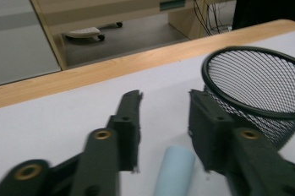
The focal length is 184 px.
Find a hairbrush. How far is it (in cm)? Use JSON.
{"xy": [175, 172], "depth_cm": 16.7}
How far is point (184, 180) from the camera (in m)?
0.163
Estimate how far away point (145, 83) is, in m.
0.293
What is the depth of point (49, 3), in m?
1.064
